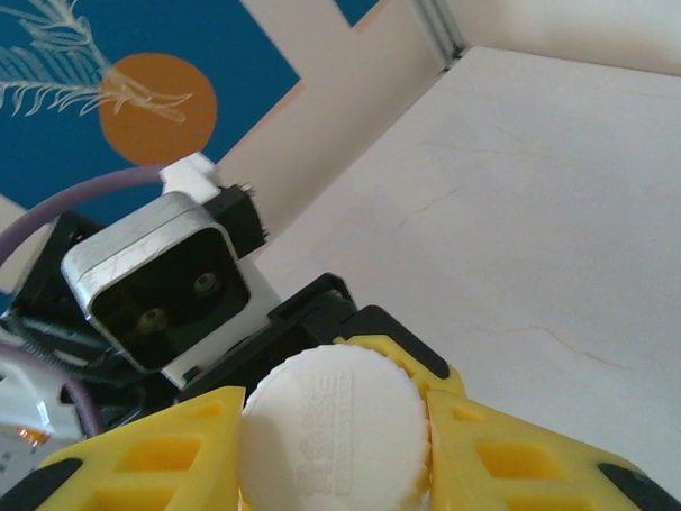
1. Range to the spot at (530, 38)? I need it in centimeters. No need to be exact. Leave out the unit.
60
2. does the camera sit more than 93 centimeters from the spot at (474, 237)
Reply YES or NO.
NO
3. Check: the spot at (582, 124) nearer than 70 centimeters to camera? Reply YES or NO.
YES
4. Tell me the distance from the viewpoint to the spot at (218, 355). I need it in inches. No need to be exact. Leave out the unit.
7
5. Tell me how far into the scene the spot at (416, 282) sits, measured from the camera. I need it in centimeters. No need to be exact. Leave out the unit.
50
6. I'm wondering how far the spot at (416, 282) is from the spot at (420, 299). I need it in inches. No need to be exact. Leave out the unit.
1
